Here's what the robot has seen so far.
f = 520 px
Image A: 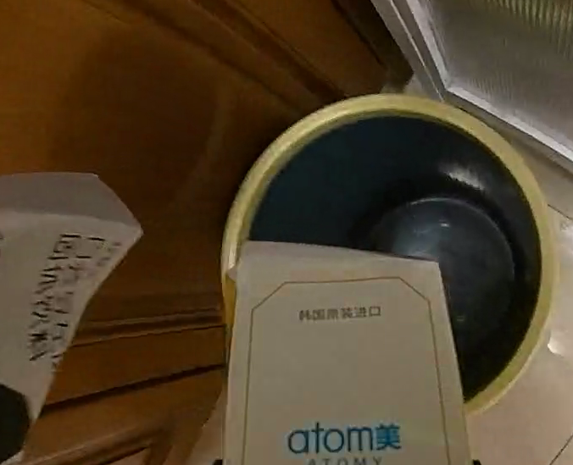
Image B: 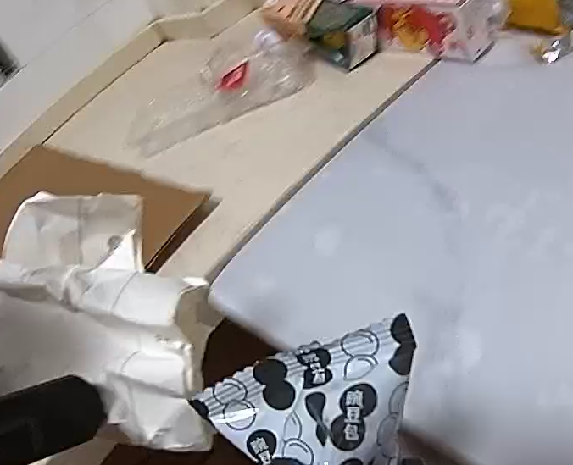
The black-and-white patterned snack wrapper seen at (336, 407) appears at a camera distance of 10.6 cm.
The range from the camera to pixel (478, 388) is 19.4 cm.
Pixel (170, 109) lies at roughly 54.0 cm from the camera.
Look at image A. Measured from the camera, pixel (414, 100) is 33.4 cm away.
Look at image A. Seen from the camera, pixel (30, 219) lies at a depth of 13.2 cm.
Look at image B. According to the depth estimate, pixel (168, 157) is 45.5 cm from the camera.
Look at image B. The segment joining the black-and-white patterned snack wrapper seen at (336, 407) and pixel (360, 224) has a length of 19.2 cm.
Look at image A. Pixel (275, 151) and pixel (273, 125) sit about 5.7 cm from each other.
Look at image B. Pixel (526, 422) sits 17.5 cm from the camera.
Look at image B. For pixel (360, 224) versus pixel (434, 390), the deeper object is pixel (360, 224).
